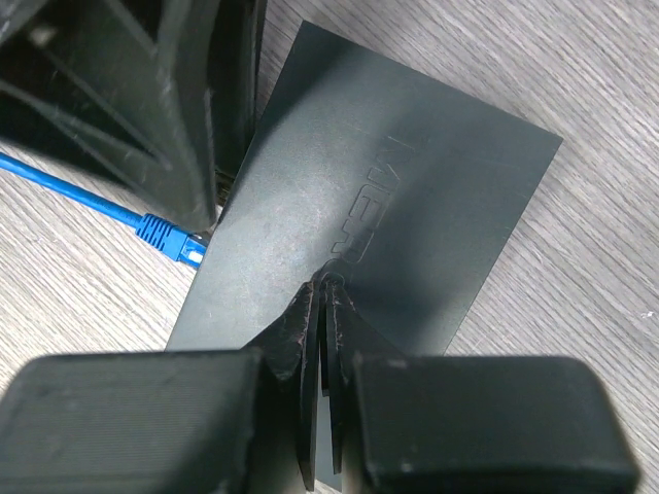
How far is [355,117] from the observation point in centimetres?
14.2

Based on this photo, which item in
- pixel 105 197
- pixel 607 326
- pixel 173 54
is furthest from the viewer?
pixel 105 197

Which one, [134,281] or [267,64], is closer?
[267,64]

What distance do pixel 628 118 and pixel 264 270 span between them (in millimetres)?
152

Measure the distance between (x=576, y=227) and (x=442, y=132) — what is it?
2.84 inches

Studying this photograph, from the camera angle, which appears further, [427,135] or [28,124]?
[427,135]

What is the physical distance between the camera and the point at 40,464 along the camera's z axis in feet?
0.097

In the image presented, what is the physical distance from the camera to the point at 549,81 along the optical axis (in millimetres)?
156

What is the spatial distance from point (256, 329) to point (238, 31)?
0.343ft

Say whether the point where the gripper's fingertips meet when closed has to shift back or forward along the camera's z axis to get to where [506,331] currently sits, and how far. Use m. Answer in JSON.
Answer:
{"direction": "forward", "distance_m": 0.021}

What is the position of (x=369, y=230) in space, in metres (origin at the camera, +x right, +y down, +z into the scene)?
(0.014, -0.006, 0.147)

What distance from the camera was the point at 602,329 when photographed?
16.5 centimetres

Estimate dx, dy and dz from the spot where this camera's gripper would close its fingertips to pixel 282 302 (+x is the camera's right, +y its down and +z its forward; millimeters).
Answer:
(-16, 3, 6)

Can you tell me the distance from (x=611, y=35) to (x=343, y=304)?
14.5 centimetres

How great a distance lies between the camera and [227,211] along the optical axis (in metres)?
0.154

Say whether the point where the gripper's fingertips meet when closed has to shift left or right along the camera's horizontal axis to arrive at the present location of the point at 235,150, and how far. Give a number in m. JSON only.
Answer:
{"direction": "left", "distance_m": 0.035}

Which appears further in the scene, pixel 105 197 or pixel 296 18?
pixel 105 197

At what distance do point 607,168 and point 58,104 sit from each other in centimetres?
18.7

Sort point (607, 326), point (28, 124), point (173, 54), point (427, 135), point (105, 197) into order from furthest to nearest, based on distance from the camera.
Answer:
1. point (105, 197)
2. point (607, 326)
3. point (427, 135)
4. point (28, 124)
5. point (173, 54)

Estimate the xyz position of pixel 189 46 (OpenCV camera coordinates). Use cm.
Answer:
(-3.1, -4.3, 8.7)

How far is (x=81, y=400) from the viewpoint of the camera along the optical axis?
32mm

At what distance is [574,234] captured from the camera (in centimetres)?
16.2

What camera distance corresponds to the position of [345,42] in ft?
0.457

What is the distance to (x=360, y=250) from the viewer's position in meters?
0.148

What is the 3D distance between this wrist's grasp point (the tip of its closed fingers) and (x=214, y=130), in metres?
0.076

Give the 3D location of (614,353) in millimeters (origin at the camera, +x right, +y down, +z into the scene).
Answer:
(118, 45, 166)

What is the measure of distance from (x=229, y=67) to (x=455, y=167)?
0.274ft
